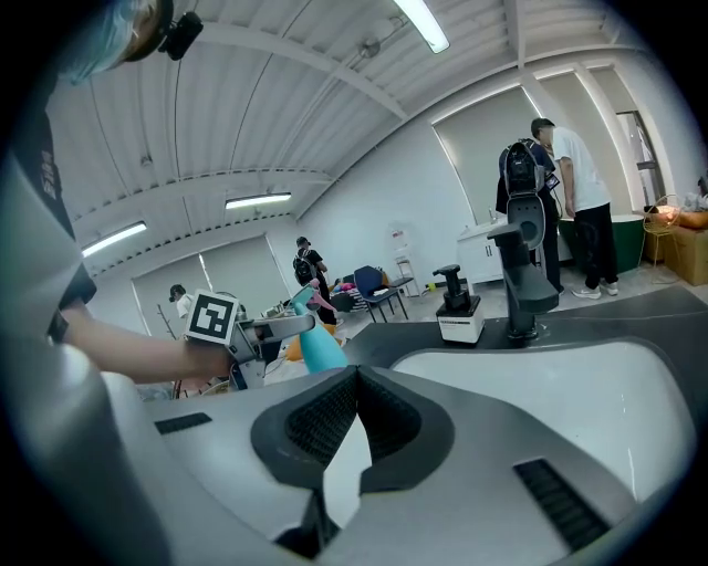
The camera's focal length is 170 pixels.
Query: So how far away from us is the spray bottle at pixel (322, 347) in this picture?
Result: About 29.5 centimetres
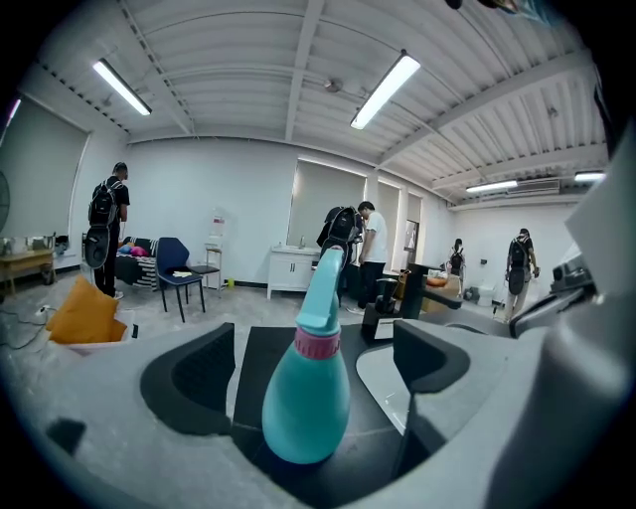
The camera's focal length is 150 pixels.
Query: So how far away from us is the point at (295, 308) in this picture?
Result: About 197.1 centimetres
